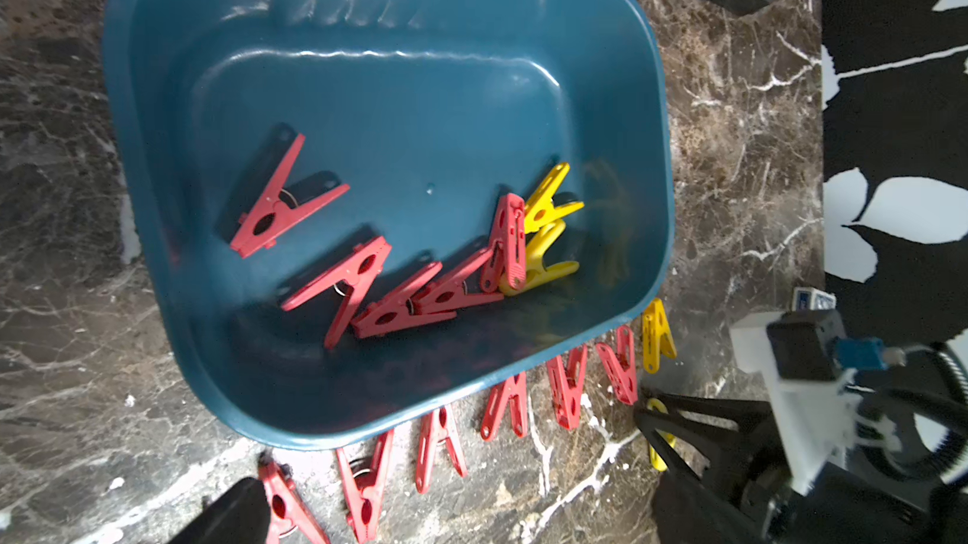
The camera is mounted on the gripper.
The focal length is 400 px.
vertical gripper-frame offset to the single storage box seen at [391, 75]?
Up: 3.0 inches
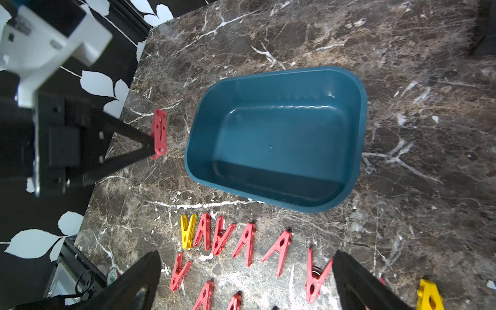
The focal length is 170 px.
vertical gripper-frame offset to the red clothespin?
Up: 0.9 inches
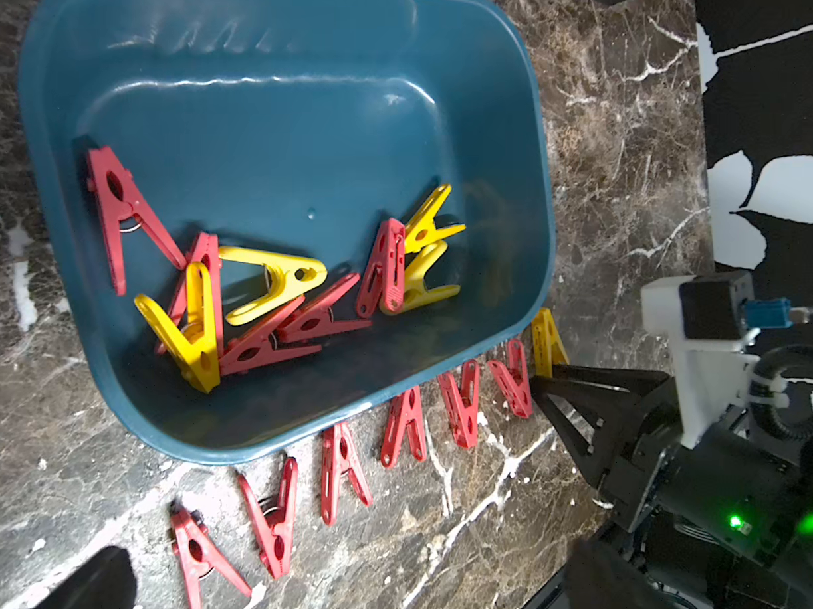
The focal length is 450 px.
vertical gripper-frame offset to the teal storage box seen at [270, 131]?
Up: 2.4 inches
